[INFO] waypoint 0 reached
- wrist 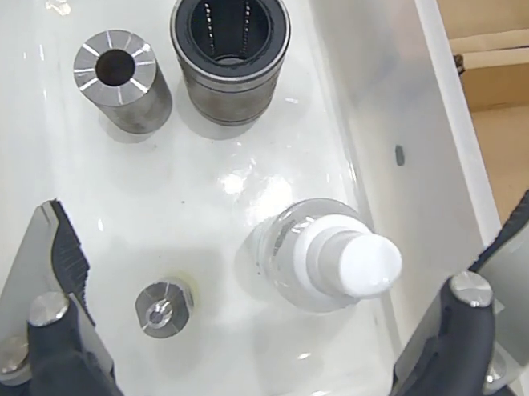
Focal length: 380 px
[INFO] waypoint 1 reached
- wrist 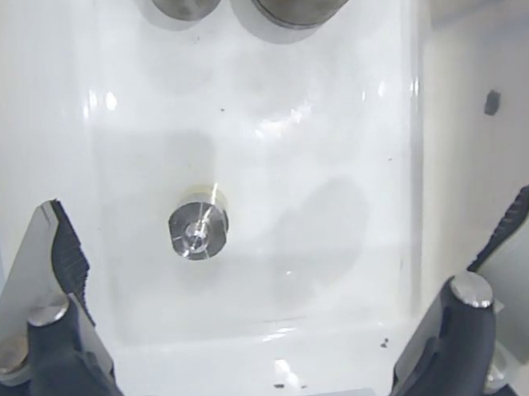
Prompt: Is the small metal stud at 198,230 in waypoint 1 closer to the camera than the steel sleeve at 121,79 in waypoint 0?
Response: Yes

